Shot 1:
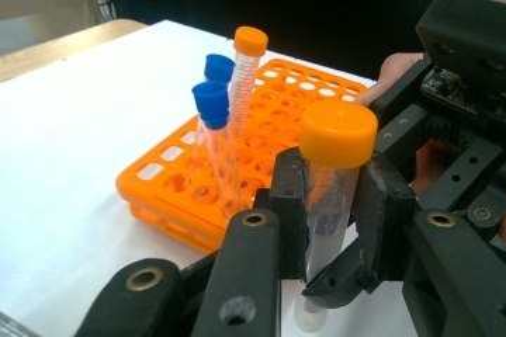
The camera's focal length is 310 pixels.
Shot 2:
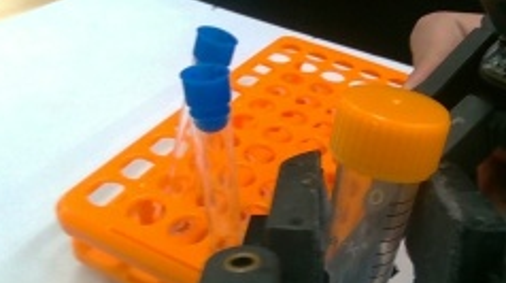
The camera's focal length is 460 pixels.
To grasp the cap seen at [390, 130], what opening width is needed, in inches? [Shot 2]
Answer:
Probably around 0.8 in.
